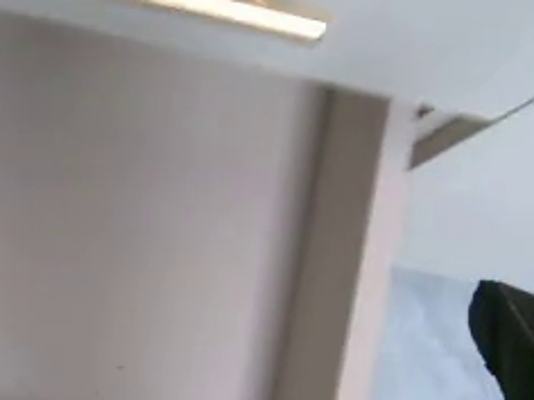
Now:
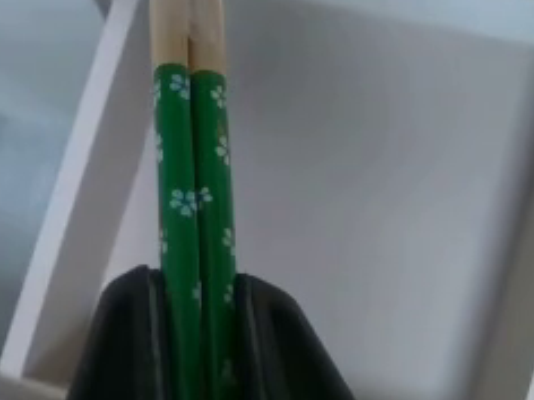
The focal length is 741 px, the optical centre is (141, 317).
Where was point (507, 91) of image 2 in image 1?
[279, 111]
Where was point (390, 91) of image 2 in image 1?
[159, 110]
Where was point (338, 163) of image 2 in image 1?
[110, 192]
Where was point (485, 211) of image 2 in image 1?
[265, 238]
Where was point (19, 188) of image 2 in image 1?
out of view
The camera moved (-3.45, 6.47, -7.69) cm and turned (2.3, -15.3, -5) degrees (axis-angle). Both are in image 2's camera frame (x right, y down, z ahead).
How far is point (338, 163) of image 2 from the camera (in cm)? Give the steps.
Match in image 1: (110, 192)
Lens distortion: small
Corrected for the turn = (110, 192) rotated by (-2.3, 15.3, 5) degrees = (320, 226)
Parallax in y = 226 - 163 = 63 px
Pixels from centre = 226 - 317 = -91 px
Depth = (focal length · move down - pixels from centre · move ahead) / parallax = (741 · 6.47 - (-91) · (-7.69)) / 63 = (4794.27 - 699.79) / 63 = 4094.48 / 63 = 65.0 cm
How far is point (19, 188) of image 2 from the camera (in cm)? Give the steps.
Match in image 1: out of view, so can't triangulate
Depth by eye ≈ 107.4 cm
